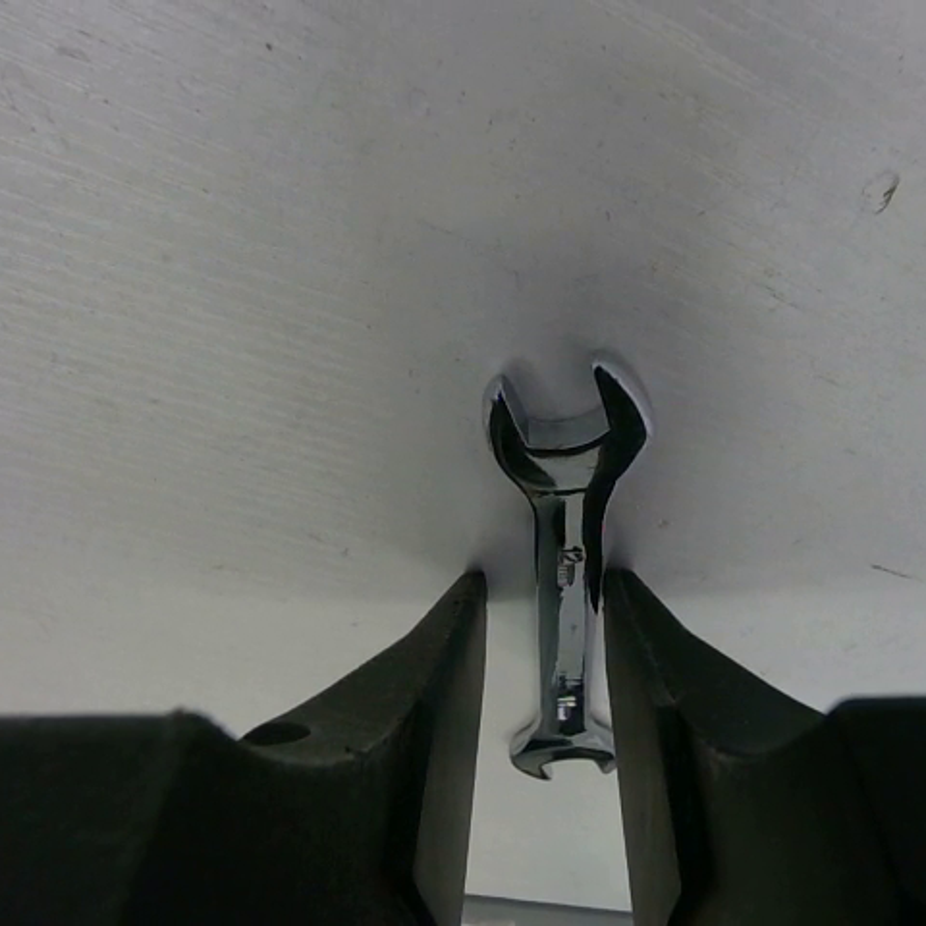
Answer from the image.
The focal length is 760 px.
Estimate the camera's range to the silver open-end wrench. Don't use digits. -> One hundred nineteen millimetres.
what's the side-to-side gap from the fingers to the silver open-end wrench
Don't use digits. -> Four millimetres to the right.
